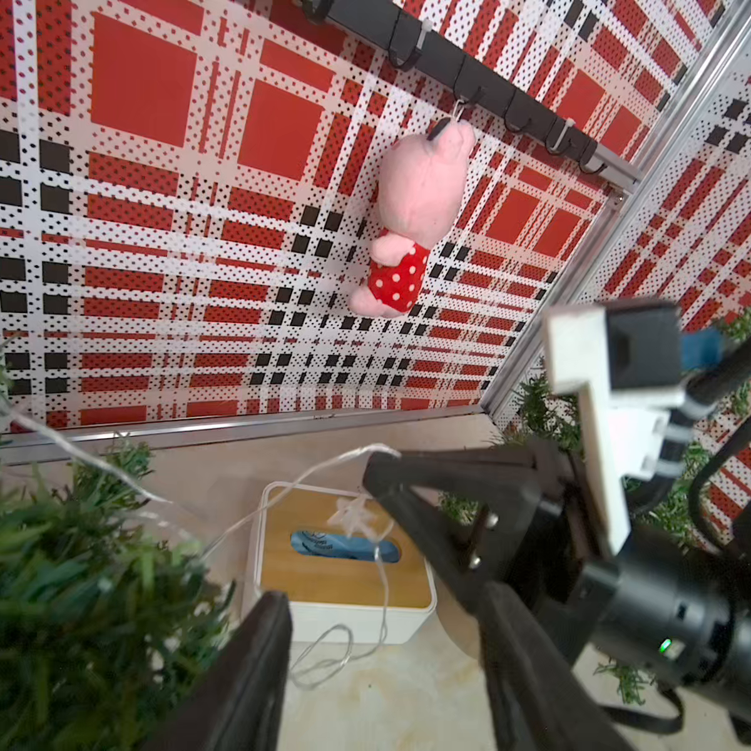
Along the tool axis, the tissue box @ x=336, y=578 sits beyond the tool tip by 20.8 cm.
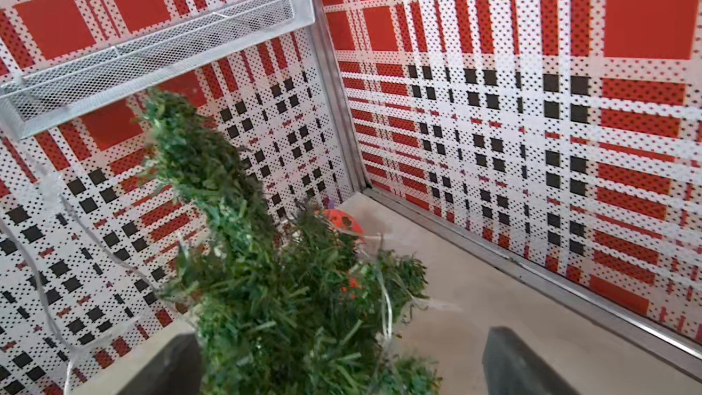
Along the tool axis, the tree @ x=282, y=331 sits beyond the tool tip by 8.2 cm.
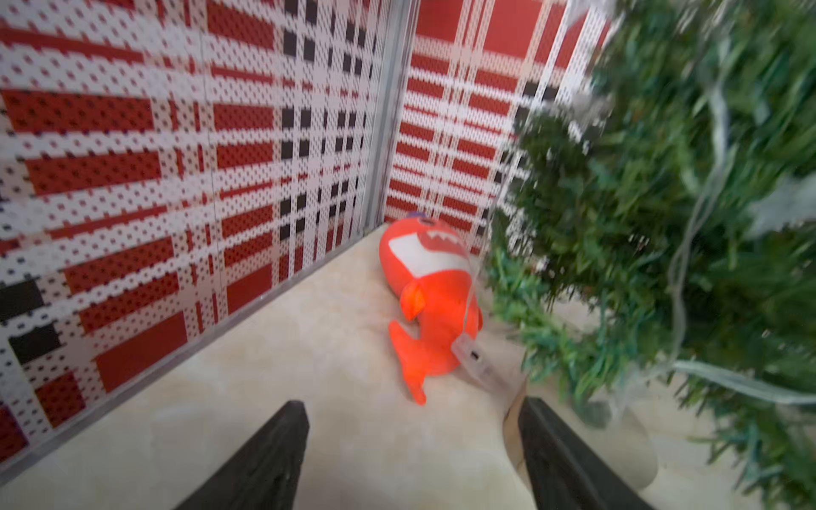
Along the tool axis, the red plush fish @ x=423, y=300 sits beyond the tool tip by 18.2 cm.
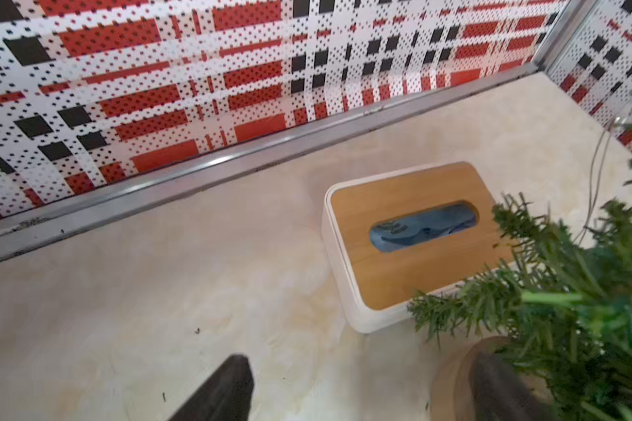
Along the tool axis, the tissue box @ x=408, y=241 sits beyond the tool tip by 18.6 cm.
